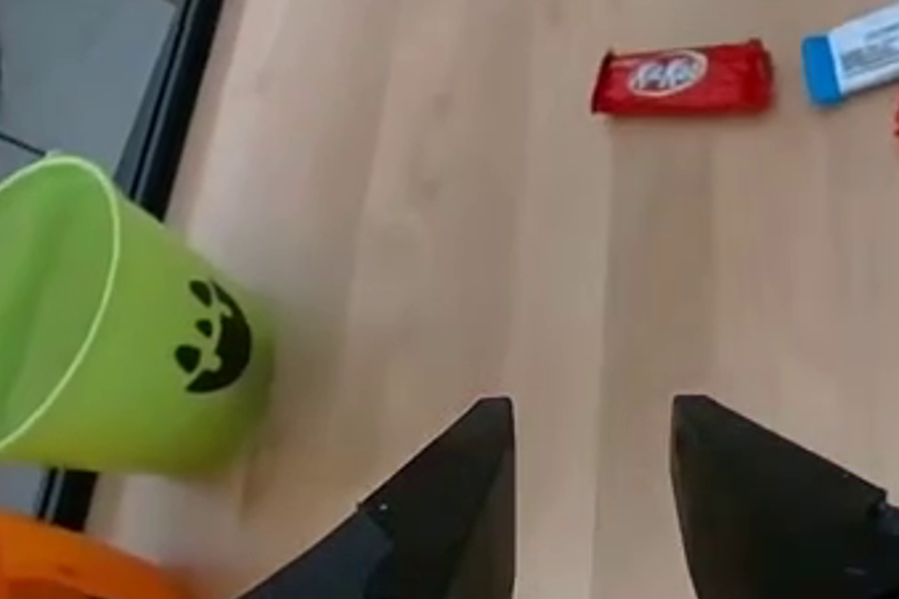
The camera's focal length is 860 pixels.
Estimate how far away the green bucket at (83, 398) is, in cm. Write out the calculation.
Real size ≈ 13.3 cm
Edge pixels: (76, 465), (97, 167)
Size in the image = √((97 − 76)² + (465 − 167)²) = 299 px
Depth = focal length × real size ÷ size in the image = 860 × 13.3 ÷ 299 = 38.3 cm
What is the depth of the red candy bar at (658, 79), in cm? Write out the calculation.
Real size ≈ 8.0 cm
Edge pixels: (596, 82), (771, 76)
Size in the image = √((771 − 596)² + (82 − 76)²) = 175 px
Depth = focal length × real size ÷ size in the image = 860 × 8.0 ÷ 175 = 39.3 cm
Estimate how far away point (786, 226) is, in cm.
34.9
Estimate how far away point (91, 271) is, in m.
0.454
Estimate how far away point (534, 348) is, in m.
0.383
